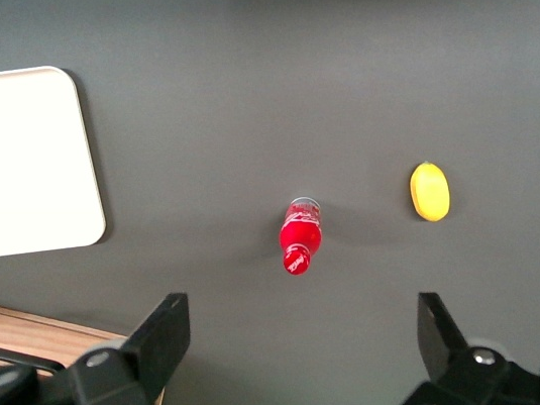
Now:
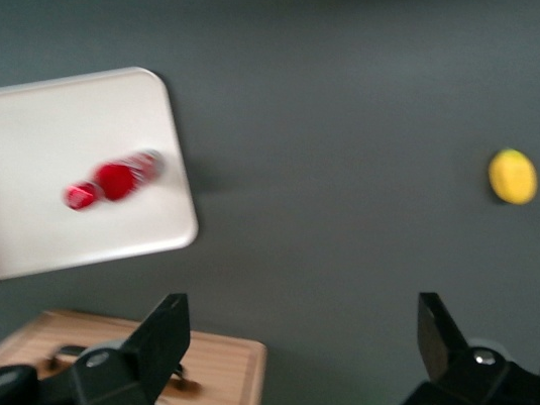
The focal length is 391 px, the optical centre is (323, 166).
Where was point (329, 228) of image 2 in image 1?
[238, 235]
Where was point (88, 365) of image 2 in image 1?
on the gripper
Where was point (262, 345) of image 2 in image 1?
hidden
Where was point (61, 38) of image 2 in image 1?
out of view
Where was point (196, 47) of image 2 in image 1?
[106, 48]
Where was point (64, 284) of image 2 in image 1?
out of view
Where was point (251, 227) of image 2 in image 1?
[160, 230]
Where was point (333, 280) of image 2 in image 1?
[242, 288]
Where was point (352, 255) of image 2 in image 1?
[262, 263]
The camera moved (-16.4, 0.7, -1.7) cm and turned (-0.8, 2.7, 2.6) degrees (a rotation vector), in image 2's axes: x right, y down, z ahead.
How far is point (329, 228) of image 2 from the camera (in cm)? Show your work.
In image 1: (238, 235)
Lens distortion: small
Corrected for the turn = (238, 235) rotated by (0.8, -2.7, -2.6) degrees = (222, 234)
Parallax in x = 222 - 329 = -107 px
Pixels from centre = 222 - 323 = -101 px
Depth = (focal length * move right - pixels from centre * move ahead) / parallax = (391 * (-16.4) - (-101) * (-1.7)) / (-107) = (-6412.4 - 171.7) / (-107) = -6584.1 / (-107) = 61.5 cm
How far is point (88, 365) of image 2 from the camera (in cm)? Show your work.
In image 1: it moves with the camera, so can't triangulate
Depth by eye: about 9.5 cm
